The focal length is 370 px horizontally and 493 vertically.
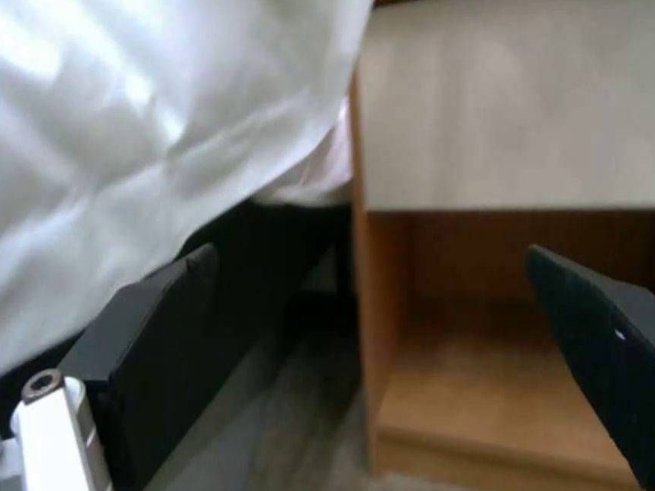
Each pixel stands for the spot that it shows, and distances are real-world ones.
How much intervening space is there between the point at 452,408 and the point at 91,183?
454 mm

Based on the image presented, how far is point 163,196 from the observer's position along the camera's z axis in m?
0.217

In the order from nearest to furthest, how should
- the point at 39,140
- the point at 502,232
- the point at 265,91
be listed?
the point at 39,140
the point at 265,91
the point at 502,232

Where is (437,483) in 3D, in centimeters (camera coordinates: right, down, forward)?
(14.5, 23.4, 48.4)

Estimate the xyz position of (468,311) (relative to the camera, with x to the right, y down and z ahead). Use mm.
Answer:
(252, 88, 663)

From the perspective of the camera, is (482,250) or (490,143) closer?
(490,143)

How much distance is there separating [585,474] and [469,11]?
39.4cm

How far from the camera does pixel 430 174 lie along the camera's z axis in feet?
1.201

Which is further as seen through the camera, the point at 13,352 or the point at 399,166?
the point at 399,166

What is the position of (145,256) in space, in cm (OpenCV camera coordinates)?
(-10.5, 0.5, 21.8)

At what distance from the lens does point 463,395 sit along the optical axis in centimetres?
50.6

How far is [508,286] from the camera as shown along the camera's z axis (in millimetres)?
661

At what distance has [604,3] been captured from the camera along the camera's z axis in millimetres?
279

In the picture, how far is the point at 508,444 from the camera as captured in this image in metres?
0.438

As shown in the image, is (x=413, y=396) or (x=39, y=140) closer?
(x=39, y=140)

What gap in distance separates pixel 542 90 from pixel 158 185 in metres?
0.300

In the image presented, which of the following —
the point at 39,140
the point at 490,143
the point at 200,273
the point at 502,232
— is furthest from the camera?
the point at 502,232

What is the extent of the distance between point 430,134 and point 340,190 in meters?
0.122

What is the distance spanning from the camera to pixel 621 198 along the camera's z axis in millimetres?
308

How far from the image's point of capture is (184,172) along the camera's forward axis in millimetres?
221

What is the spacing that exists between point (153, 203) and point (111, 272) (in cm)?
3.7

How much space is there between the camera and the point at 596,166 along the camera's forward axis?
308 millimetres

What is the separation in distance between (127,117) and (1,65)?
53mm
